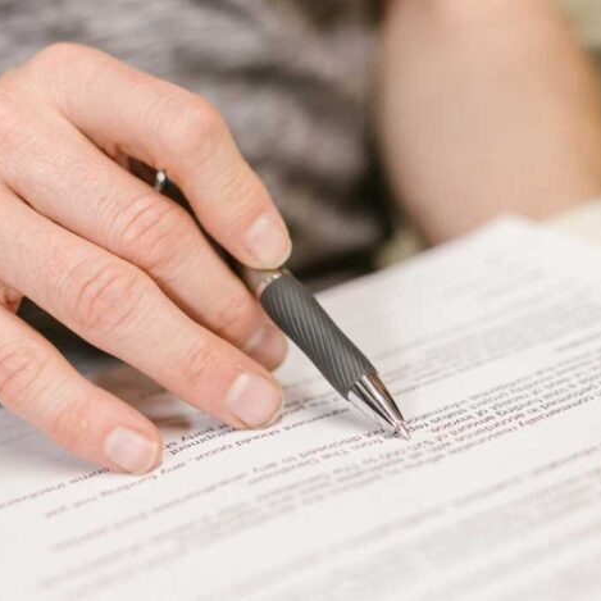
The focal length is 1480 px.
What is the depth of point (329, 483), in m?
0.380
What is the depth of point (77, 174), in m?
0.414
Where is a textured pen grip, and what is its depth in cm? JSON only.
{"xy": [314, 332], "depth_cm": 42.2}
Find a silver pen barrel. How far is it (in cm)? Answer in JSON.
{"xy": [308, 327], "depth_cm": 42.3}
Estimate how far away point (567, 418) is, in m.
0.399
